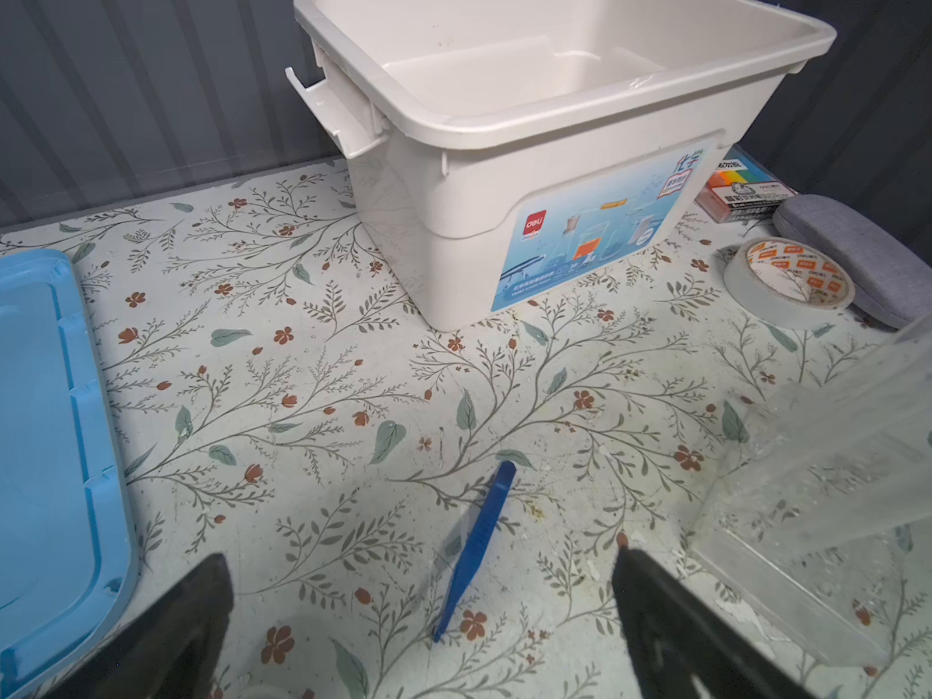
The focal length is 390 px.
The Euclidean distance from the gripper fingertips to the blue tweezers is 13.7 centimetres.
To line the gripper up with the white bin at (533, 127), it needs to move 5.5 centimetres right.
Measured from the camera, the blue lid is 22.1 centimetres away.
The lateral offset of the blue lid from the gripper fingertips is 23.7 centimetres left.
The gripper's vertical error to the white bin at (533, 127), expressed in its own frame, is 9.2 centimetres up.
